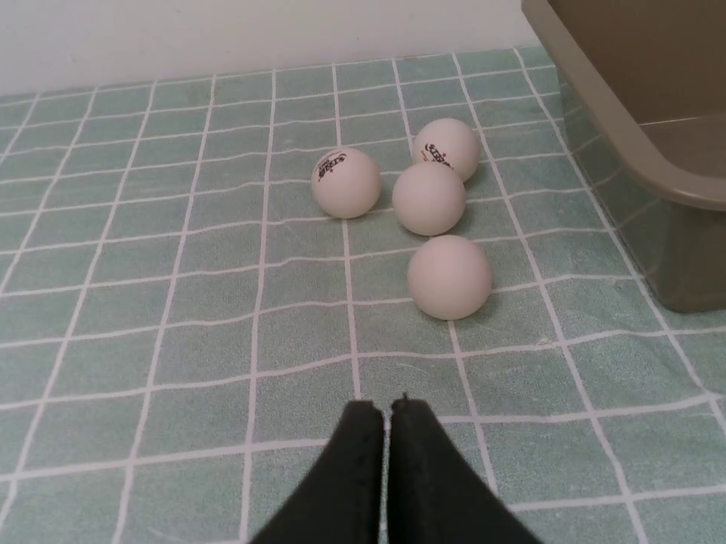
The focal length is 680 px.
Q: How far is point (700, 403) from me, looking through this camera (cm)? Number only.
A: 27.7
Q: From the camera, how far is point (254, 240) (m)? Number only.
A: 0.387
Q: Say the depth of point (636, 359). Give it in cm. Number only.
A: 29.6
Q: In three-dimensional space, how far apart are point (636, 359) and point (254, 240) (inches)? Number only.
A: 8.3
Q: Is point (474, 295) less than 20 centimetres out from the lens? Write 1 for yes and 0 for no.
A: 0
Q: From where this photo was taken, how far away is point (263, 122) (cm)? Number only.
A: 49.1
